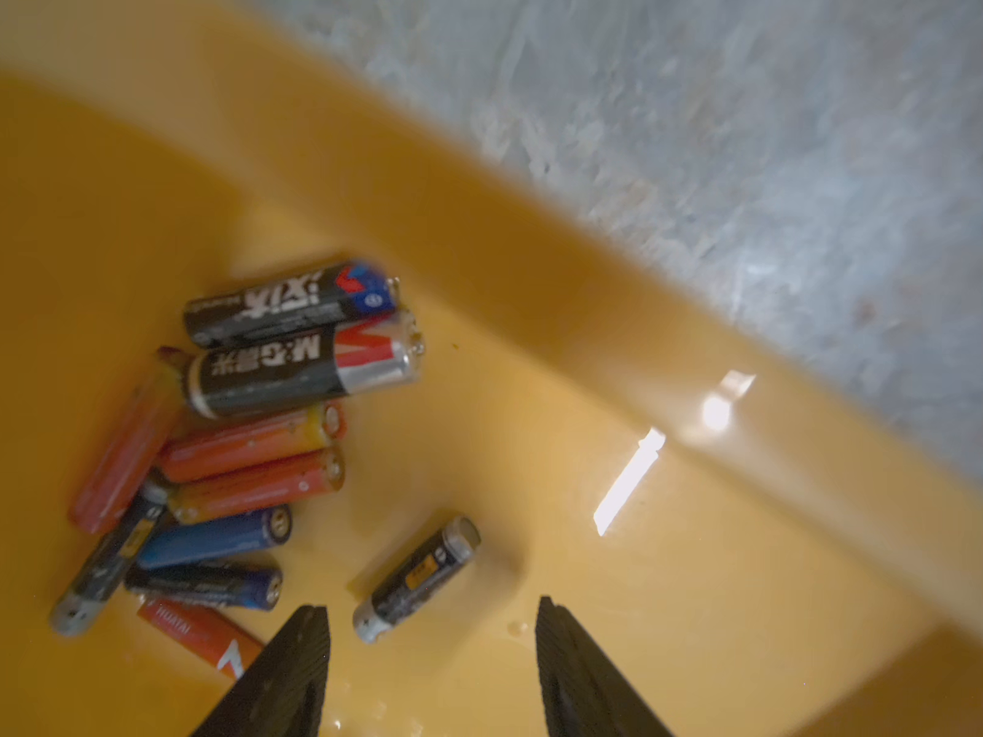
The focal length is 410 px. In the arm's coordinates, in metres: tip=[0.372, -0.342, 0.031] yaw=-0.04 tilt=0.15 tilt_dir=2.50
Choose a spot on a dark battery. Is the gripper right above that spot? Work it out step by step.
Dark battery: pixel (444, 554)
Going straight down, the gripper lands at: (441, 586)
Error right in the image ≈ 0.001 m
Error up in the image ≈ 0.009 m
Image right, in the arm's axes = (cos(yaw), sin(yaw)) = (cos(-0.04), sin(-0.04)) = (0.999, -0.040)
Image up, in the arm's axes = (-sin(yaw), cos(yaw)) = (0.040, 0.999)
Move = error right × image right + error up × image up = 0.001 × (0.999, -0.040) + 0.009 × (0.040, 0.999) = (0.001, 0.009) m
Goal = tip + move = (0.372, -0.342) + (0.001, 0.009) = (0.373, -0.333) m
Length of the move = √(0.001² + 0.009²) = 0.009 m
Lined up (within 0.02 m)? 0.009 < 0.02, so yes
